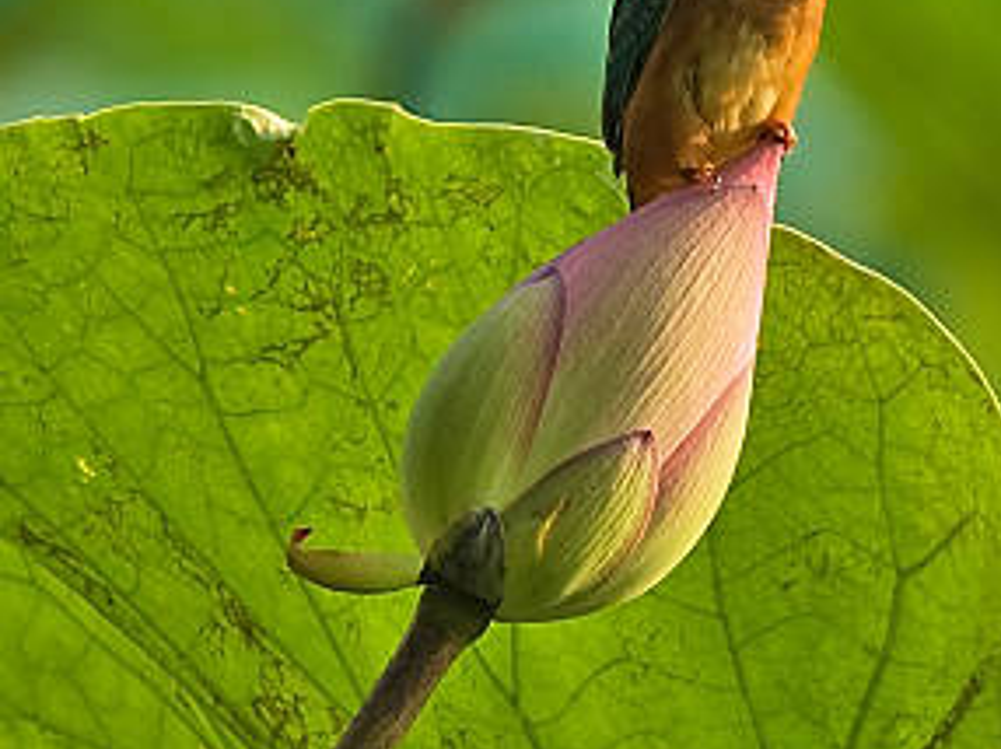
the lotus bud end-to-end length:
14 cm
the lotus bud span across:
7 cm
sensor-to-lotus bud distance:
123 cm
